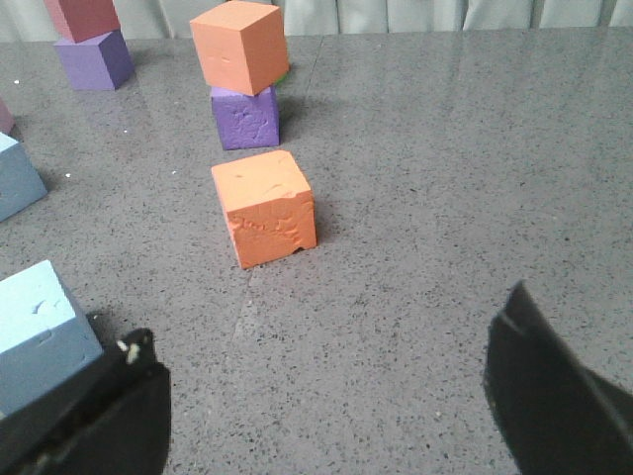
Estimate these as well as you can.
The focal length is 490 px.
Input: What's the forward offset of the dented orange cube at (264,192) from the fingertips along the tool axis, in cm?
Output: 23.7 cm
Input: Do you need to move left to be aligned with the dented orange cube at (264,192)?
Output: yes
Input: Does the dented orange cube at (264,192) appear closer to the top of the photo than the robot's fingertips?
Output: yes
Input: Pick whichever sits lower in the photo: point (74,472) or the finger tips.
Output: point (74,472)
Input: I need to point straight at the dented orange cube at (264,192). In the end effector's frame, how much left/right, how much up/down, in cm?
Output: left 4.0 cm, down 2.9 cm
